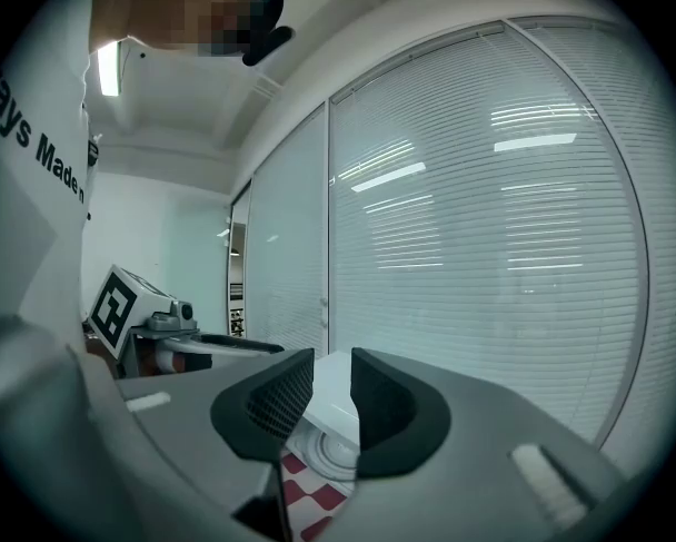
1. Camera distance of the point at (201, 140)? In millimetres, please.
About 1854 millimetres.
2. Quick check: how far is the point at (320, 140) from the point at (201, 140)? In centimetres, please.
About 271.2 centimetres.
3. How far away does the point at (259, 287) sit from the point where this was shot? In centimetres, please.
About 133.3 centimetres.
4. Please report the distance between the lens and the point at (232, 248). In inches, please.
About 93.9 inches.
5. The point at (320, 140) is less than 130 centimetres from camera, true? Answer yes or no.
Yes.
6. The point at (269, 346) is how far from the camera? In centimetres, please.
About 16.8 centimetres.
